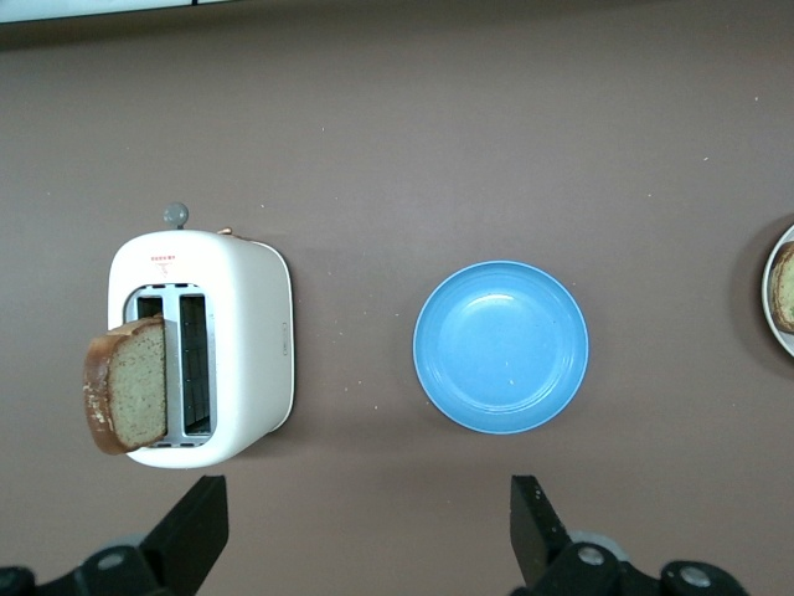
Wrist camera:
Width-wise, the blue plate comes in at 19.8 centimetres.
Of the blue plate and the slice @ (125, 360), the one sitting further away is the blue plate.
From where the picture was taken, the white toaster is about 43.7 centimetres away.
